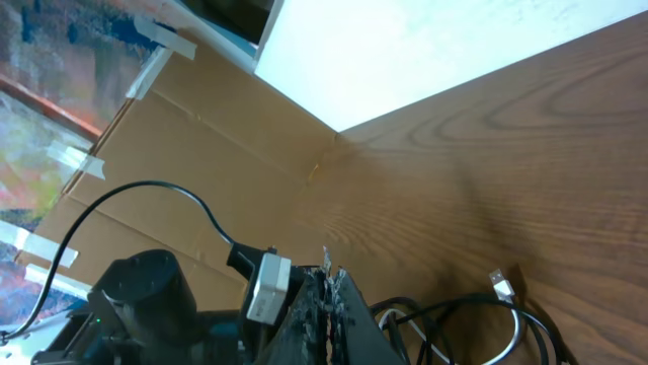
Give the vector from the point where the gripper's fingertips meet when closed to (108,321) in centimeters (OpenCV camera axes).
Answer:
(-17.6, 8.3, 17.6)

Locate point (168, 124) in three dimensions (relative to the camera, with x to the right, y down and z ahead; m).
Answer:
(-0.470, -0.174, 1.009)

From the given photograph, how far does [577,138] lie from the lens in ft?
1.095

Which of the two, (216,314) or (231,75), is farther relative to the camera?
(231,75)

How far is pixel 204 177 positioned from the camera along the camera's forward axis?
1.038 m

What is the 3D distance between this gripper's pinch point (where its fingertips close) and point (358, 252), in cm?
50.1

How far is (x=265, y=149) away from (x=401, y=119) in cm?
50.9

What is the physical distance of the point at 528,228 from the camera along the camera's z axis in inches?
12.81

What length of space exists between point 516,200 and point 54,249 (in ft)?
3.675

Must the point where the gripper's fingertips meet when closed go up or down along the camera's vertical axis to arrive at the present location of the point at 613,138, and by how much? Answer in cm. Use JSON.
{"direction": "up", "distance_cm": 7.4}

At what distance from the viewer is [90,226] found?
94.1 centimetres

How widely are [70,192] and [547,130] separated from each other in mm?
1121

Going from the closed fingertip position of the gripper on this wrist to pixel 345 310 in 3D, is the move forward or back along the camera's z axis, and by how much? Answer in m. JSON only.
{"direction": "back", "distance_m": 0.024}

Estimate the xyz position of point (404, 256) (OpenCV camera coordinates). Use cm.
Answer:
(11.9, 10.7, 46.8)

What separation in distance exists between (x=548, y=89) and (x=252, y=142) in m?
0.851

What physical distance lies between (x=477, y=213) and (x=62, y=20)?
1180mm

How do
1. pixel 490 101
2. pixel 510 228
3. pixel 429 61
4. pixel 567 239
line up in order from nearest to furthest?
1. pixel 567 239
2. pixel 510 228
3. pixel 490 101
4. pixel 429 61

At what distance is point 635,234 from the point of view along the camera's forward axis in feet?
0.810

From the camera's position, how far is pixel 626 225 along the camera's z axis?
25.5 centimetres

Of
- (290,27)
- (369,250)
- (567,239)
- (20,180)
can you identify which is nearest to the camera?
(567,239)

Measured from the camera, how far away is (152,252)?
0.290m

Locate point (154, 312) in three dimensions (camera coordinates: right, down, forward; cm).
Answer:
(-13.1, 10.4, 25.7)

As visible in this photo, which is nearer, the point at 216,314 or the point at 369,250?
the point at 216,314

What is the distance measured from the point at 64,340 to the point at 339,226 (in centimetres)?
50.4

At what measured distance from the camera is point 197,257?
1029 millimetres

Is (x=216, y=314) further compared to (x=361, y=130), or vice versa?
(x=361, y=130)

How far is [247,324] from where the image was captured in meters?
0.289
